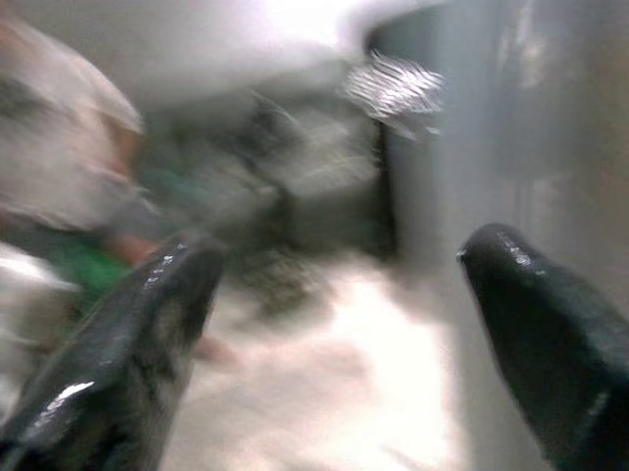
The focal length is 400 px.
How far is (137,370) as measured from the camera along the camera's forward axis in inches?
2.42

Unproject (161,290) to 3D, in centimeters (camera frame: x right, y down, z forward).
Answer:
(-2.7, 1.1, 7.1)

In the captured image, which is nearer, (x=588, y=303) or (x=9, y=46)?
(x=588, y=303)

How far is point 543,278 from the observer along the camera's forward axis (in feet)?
0.238

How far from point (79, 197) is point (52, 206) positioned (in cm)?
5.9

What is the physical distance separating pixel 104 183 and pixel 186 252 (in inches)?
41.36

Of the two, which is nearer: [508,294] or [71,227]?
[508,294]

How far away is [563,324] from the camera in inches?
2.56

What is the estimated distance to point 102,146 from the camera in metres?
0.998

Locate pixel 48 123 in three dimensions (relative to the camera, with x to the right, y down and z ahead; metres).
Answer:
(-0.605, -0.245, 0.897)

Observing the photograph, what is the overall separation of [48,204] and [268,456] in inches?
32.51

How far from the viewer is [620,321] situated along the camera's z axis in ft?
0.205

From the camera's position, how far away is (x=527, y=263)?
0.078m

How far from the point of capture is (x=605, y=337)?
0.060 m

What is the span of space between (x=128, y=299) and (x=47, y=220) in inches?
40.15

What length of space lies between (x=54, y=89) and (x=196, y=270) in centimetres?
105.7

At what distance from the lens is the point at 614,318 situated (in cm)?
6.3

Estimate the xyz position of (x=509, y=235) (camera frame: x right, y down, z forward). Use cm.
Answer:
(4.5, 0.1, 9.0)

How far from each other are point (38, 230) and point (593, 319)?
1.068 meters

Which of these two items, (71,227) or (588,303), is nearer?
(588,303)

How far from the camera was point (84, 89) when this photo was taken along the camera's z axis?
0.965 meters
